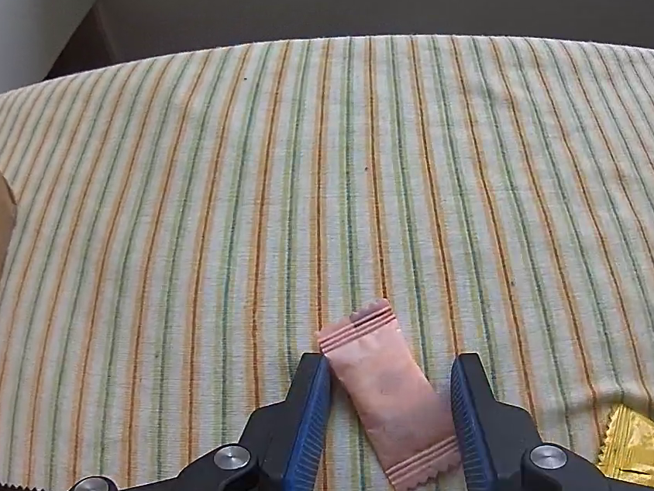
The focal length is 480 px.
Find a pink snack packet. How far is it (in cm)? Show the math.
Position in the image: (391, 395)
Edge pixels: (357, 414), (426, 378)
Span in the image = sqrt((426 - 357)^2 + (414 - 378)^2) = 78 px
Actual span ≈ 2.1 cm
Depth = focal length * actual span / span in the image = 480 * 2.1 / 78 = 12.9 cm
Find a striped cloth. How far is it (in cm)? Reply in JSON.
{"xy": [480, 180], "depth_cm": 16.1}
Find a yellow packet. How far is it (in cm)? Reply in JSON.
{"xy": [639, 444], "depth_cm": 11.5}
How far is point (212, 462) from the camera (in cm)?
8.0
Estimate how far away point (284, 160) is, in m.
0.162
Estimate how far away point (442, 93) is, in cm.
18.4
